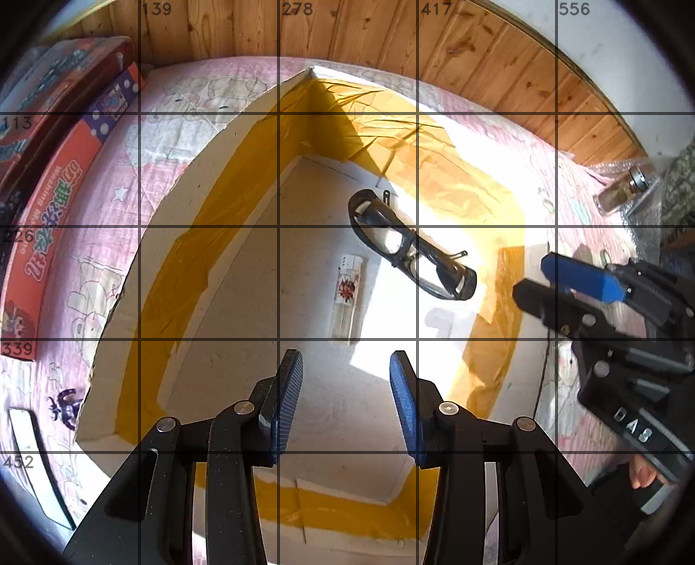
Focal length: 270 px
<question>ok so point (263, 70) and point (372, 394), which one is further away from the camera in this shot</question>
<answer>point (263, 70)</answer>
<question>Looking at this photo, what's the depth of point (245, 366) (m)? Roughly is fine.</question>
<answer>0.20</answer>
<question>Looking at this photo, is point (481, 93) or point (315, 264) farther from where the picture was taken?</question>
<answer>point (481, 93)</answer>
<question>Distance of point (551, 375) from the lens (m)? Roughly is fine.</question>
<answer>0.24</answer>
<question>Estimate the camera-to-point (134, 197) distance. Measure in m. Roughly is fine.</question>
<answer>0.21</answer>
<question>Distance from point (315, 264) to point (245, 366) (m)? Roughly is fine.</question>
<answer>0.11</answer>
